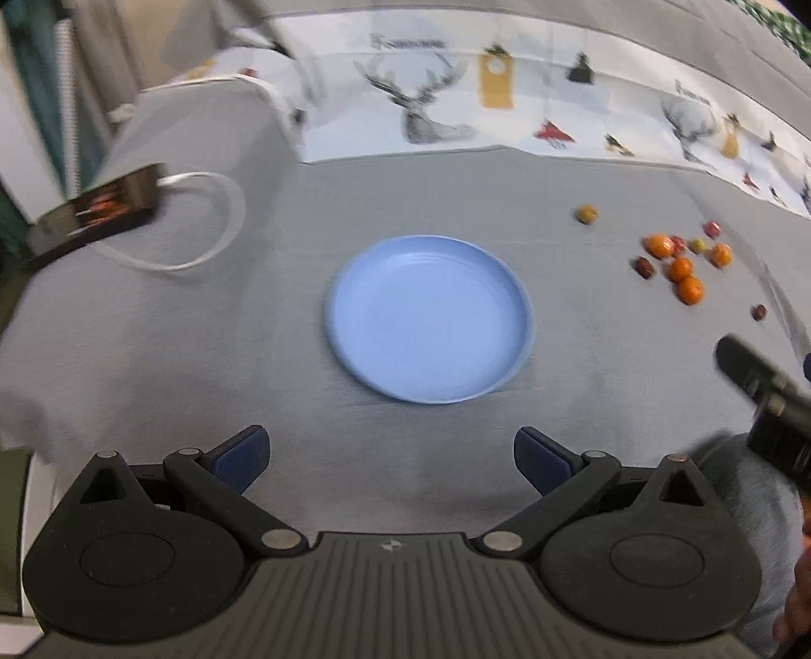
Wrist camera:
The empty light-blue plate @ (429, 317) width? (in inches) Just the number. 8.0
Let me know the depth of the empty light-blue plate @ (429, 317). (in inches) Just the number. 14.9
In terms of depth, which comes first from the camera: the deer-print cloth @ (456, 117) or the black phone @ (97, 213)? black phone
